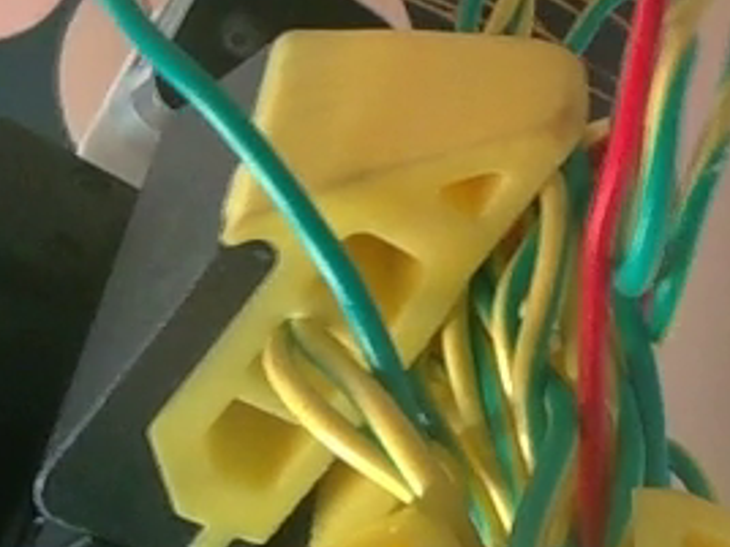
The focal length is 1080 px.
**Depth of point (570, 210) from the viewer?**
10.9 centimetres.

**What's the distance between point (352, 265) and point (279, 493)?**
3.1 centimetres.

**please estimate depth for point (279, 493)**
12.4 centimetres.

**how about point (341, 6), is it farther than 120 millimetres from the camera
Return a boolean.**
True

